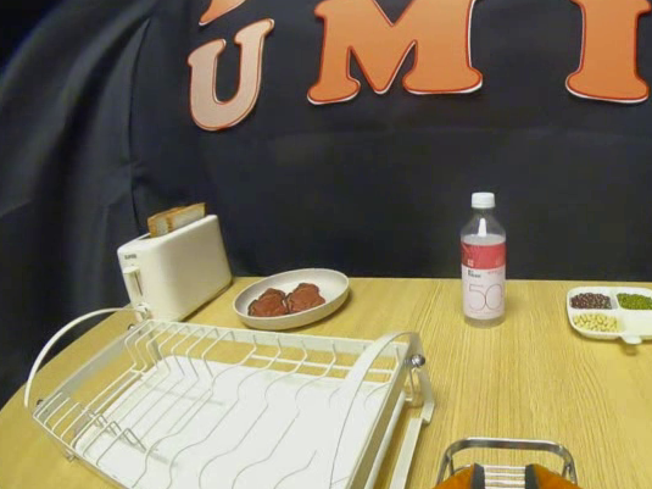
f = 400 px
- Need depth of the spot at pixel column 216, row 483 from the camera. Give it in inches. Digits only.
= 11
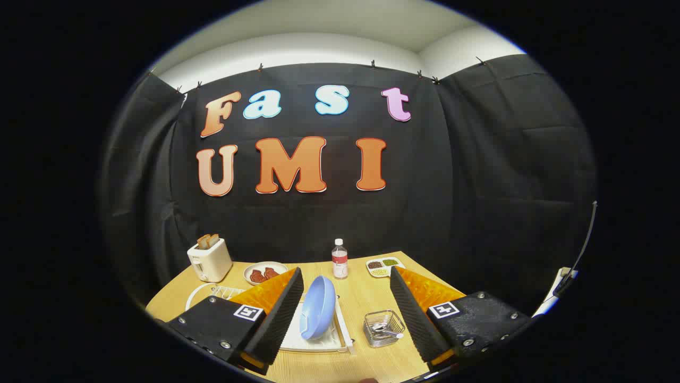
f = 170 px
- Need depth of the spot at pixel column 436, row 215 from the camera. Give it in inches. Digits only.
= 35
